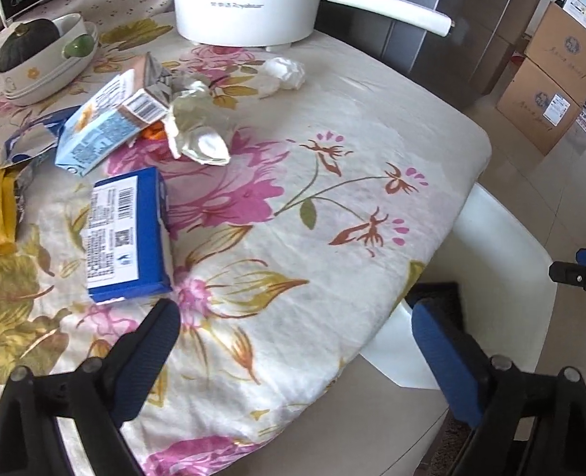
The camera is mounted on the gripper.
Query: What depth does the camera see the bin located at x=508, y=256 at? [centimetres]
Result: Looks like 35.0 cm.
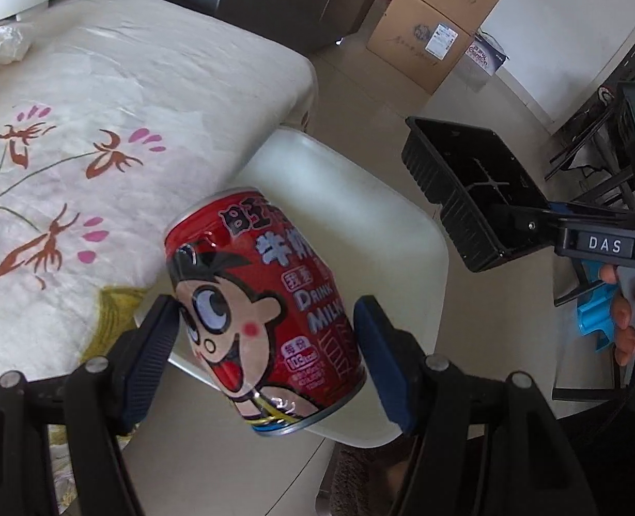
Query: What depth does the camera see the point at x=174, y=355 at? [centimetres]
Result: Looks like 16.7 cm.
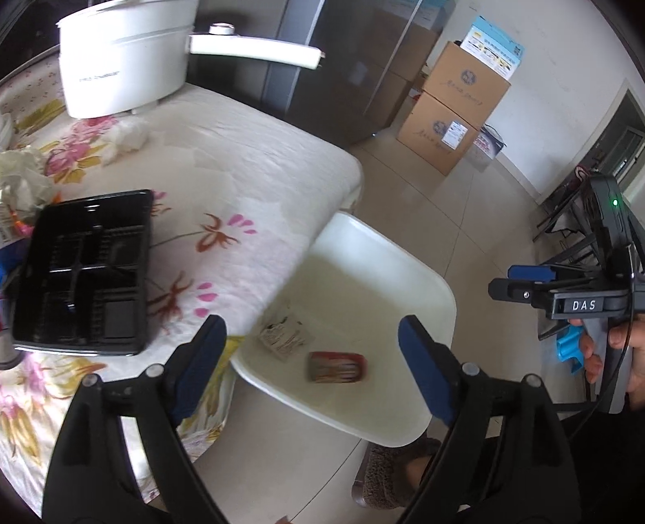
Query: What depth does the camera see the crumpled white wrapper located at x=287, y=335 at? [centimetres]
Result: Looks like 44.2 cm.
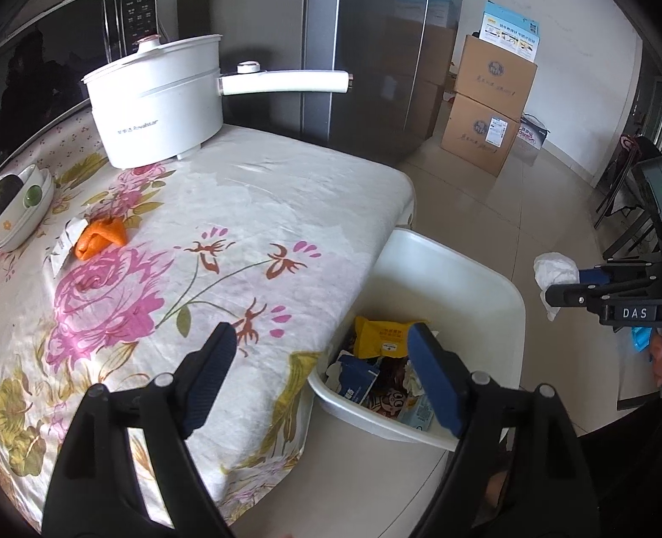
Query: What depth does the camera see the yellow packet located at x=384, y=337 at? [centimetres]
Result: Looks like 40.9 cm.
